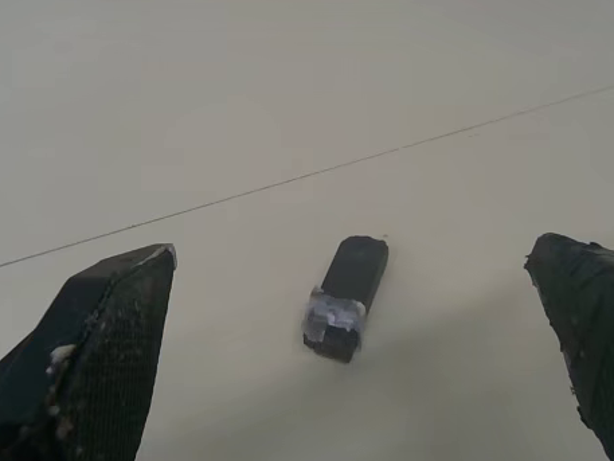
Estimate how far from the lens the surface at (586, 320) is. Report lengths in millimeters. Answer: 83 millimeters
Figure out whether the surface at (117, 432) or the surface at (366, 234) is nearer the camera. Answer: The surface at (117, 432)
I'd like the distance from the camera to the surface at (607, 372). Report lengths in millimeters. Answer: 77 millimeters
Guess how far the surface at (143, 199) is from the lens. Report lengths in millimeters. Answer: 217 millimeters
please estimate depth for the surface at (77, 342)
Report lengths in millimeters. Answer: 65 millimeters
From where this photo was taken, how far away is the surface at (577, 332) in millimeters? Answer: 86 millimeters
